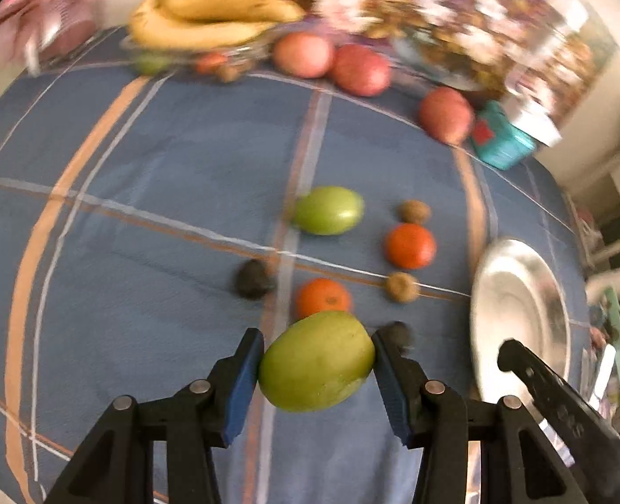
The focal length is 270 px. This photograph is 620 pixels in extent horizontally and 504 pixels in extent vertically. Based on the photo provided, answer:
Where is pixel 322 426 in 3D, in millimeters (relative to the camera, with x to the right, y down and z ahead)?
(9, 121, 161)

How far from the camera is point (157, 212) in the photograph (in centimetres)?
18.8

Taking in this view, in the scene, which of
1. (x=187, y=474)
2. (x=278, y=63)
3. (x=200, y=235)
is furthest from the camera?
(x=278, y=63)

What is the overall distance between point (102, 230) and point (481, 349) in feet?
1.167

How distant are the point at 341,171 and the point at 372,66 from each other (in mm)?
159

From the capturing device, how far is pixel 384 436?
0.548 ft

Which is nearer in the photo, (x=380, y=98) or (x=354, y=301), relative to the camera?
(x=354, y=301)

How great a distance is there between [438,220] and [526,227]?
199 mm

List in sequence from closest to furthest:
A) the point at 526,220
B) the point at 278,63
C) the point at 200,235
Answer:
the point at 200,235 < the point at 278,63 < the point at 526,220

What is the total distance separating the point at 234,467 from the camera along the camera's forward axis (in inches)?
5.31

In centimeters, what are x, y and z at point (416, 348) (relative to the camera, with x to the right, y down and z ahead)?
(8.8, 7.8, 20.2)

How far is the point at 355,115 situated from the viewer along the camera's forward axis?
285 millimetres

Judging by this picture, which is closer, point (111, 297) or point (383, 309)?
point (111, 297)

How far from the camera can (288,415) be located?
0.523ft

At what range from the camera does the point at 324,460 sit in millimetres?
151

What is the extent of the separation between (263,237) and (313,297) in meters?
0.063

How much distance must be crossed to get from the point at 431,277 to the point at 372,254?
0.208 feet

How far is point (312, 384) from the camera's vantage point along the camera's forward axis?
0.089m

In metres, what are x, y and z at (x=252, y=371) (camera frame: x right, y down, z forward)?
(-0.022, 0.044, 0.093)

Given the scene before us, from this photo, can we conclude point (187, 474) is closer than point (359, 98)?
Yes

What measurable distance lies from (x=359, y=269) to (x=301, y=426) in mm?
128

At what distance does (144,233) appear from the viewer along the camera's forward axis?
0.179 meters

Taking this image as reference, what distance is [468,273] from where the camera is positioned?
0.246 meters
